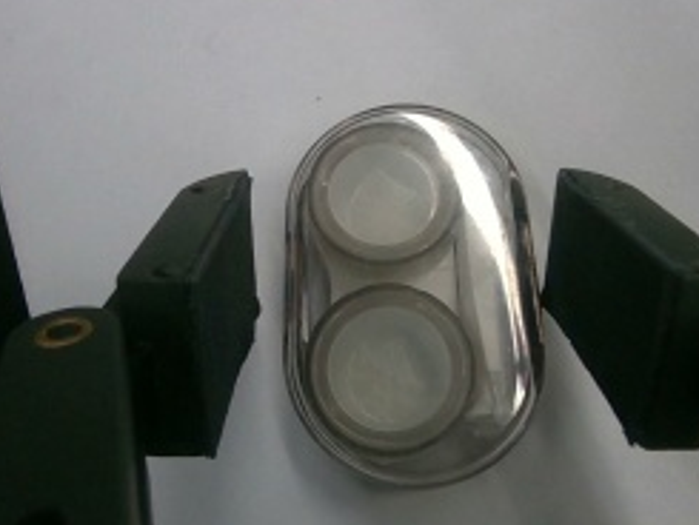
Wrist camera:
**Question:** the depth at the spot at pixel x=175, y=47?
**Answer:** Around 13.8cm.

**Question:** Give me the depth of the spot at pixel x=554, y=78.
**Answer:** It's about 12.9cm away.

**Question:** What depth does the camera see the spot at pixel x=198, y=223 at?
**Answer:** It's roughly 8.5cm from the lens.

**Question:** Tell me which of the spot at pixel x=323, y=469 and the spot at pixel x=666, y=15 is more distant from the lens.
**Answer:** Probably the spot at pixel x=666, y=15.

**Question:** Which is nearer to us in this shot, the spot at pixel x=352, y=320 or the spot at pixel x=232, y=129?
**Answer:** Closer: the spot at pixel x=352, y=320

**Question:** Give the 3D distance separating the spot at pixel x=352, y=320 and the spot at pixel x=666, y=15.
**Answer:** Straight line: 9.9cm.

